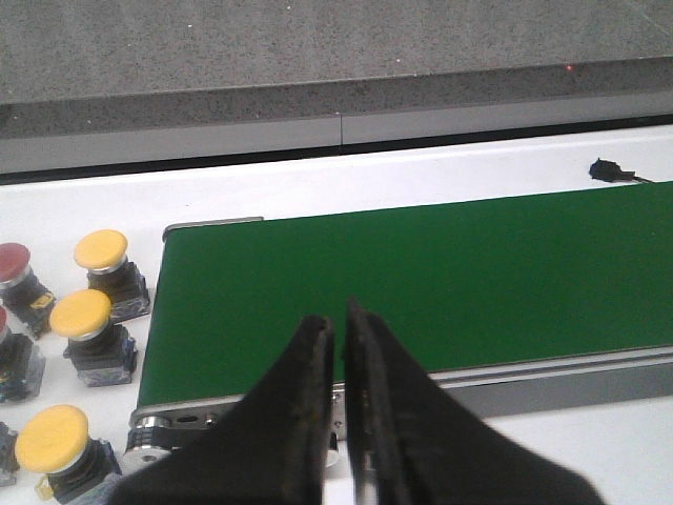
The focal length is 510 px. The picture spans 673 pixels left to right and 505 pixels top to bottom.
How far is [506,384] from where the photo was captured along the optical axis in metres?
0.334

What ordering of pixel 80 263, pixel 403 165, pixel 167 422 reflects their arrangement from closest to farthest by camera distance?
pixel 167 422 → pixel 80 263 → pixel 403 165

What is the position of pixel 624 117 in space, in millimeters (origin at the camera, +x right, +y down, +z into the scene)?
(337, -132, 612)

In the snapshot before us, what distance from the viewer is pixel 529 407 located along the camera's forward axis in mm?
363

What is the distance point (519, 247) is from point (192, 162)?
367mm

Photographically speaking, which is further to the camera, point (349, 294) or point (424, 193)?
point (424, 193)

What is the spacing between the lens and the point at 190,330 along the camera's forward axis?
345 mm

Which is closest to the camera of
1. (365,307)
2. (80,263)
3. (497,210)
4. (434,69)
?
(365,307)

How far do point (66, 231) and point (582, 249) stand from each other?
0.465 metres

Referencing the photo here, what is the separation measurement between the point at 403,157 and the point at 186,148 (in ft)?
0.790

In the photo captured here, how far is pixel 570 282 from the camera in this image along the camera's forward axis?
0.365 metres

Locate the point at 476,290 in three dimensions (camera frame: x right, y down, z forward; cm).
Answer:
(9.8, 4.3, 36.2)

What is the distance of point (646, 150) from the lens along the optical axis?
1.907 ft

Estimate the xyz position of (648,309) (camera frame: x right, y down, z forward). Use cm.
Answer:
(20.8, 5.4, 34.7)

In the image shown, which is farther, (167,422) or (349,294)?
(349,294)

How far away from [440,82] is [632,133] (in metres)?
0.250

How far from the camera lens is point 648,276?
0.368m

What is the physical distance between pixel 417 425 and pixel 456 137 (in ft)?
1.842

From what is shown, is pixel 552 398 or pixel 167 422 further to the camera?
pixel 552 398

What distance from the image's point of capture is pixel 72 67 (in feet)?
1.788

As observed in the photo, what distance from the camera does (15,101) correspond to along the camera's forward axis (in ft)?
1.642

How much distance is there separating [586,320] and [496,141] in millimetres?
307

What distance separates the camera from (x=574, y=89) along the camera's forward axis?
560mm
